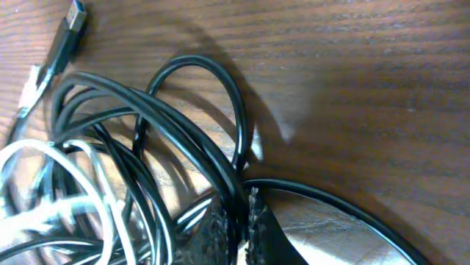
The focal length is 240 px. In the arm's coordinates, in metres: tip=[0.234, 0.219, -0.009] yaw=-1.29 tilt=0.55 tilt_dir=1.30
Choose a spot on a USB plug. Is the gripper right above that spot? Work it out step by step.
USB plug: pixel (73, 13)
Spot straight below the gripper: (239, 212)
Gap right in the picture ≈ -0.095 m
Gap up in the picture ≈ 0.092 m
Picture right, in the arm's axes = (cos(yaw), sin(yaw)) = (cos(-1.29), sin(-1.29)) = (0.277, -0.961)
Picture up, in the arm's axes = (-sin(yaw), cos(yaw)) = (0.961, 0.277)
Move = gap right × picture right + gap up × picture up = -0.095 × (0.277, -0.961) + 0.092 × (0.961, 0.277) = (0.062, 0.117) m
New position = tip + move = (0.234, 0.219) + (0.062, 0.117) = (0.296, 0.336) m
Length of the move = √(0.062² + 0.117²) = 0.132 m
Lined up (within 0.02 m)? 0.132 ≥ 0.02, so no
